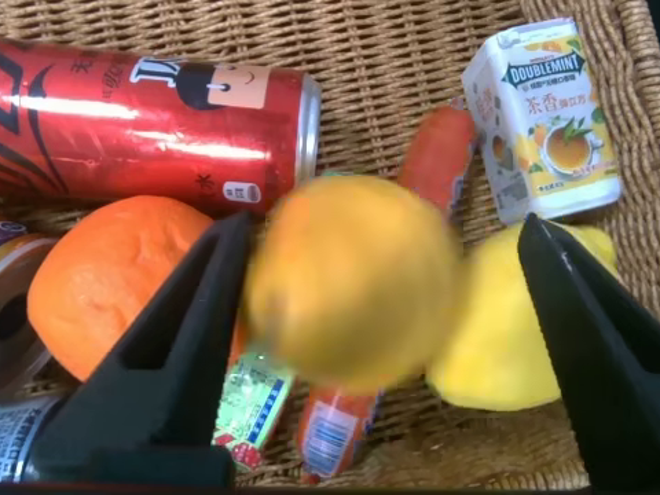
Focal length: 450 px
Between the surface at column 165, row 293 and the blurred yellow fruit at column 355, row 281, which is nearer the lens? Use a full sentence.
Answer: Between the blurred yellow fruit at column 355, row 281 and the surface at column 165, row 293, the one that comes first in depth is the surface at column 165, row 293.
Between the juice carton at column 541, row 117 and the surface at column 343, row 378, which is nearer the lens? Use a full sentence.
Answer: Between the surface at column 343, row 378 and the juice carton at column 541, row 117, the one that comes first in depth is the surface at column 343, row 378.
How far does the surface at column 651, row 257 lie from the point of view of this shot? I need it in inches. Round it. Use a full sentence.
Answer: The surface at column 651, row 257 sits 7 inches from the camera.
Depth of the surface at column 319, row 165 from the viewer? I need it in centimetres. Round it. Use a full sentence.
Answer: From the lens, the surface at column 319, row 165 is about 21 centimetres away.
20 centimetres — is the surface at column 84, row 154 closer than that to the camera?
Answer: Yes
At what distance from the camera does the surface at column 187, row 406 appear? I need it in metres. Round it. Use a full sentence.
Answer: The surface at column 187, row 406 appears at a camera distance of 0.08 metres.
